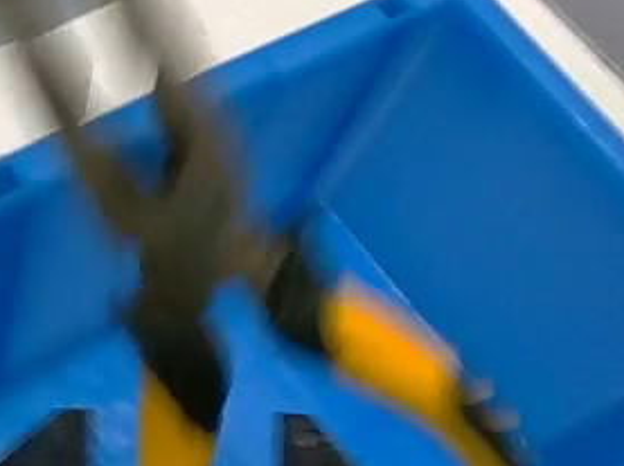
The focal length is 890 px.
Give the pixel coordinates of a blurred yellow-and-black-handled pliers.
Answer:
(185,460)

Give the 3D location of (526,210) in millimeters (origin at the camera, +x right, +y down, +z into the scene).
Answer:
(68, -7, 297)

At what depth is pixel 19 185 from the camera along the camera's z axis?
0.19m

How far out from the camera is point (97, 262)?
0.25 meters

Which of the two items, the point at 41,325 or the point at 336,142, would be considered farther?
the point at 336,142

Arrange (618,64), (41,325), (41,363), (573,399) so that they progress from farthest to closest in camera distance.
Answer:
(618,64) → (573,399) → (41,363) → (41,325)

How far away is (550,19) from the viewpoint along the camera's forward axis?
502 mm

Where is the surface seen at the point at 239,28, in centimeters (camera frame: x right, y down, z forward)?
(-3.3, -9.1, 40.6)

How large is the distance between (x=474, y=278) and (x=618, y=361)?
57 millimetres

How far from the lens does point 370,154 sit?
0.33 meters

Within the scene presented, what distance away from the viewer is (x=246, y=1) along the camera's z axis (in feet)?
1.37

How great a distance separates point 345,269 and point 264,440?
8.1 cm

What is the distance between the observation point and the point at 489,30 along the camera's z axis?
0.28 m

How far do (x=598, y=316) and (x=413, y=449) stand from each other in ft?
0.26

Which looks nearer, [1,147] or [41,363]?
[41,363]

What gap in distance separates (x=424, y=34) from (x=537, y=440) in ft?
0.49

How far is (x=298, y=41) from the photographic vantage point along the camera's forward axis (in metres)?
0.25

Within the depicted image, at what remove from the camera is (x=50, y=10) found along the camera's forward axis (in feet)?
1.23
